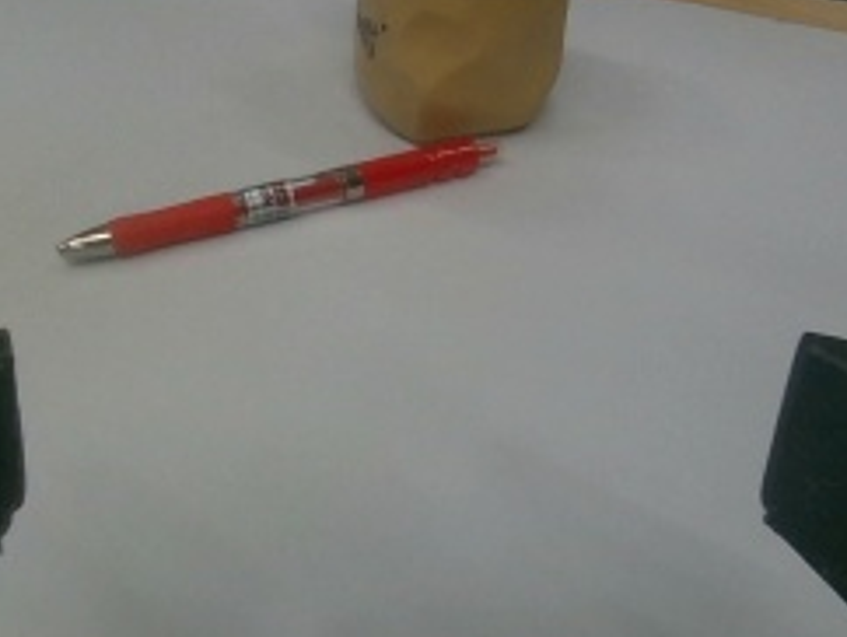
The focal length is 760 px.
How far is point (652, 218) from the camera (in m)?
0.245
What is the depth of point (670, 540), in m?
0.163
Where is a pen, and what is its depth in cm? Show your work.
Pixel: (204, 218)
Edge pixels: (62, 250), (495, 149)
Span in the image = sqrt((495 - 62)^2 + (250 - 149)^2) = 445 px
True span: about 14.7 cm
Distance = focal length * true span / span in the image = 760 * 14.7 / 445 = 25.1 cm
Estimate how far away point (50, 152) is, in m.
0.284
